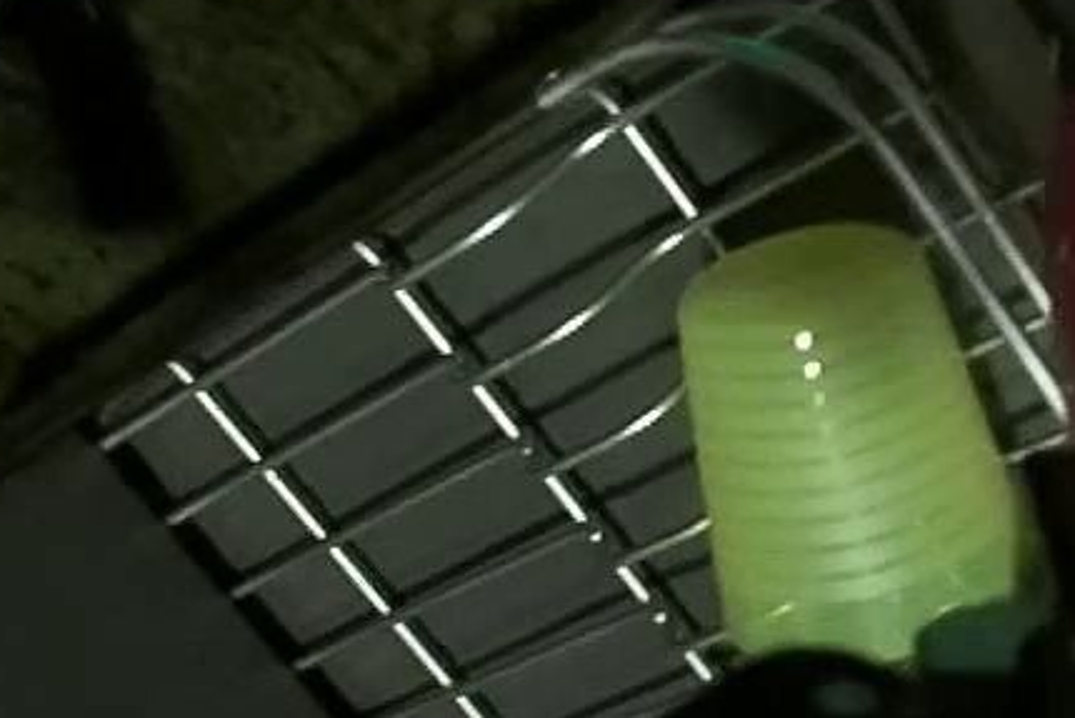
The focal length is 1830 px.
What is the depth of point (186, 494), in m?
0.568
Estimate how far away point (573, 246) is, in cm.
47.6
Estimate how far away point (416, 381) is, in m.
0.516
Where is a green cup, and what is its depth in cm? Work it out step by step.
Pixel: (848, 451)
Opposite edges: (701, 471), (985, 423)
Size in pixels = √((985 − 701)² + (471 − 423)²) = 288 px
Actual size ≈ 6.5 cm
Depth = focal length × actual size ÷ size in pixels = 1830 × 6.5 ÷ 288 = 41.3 cm
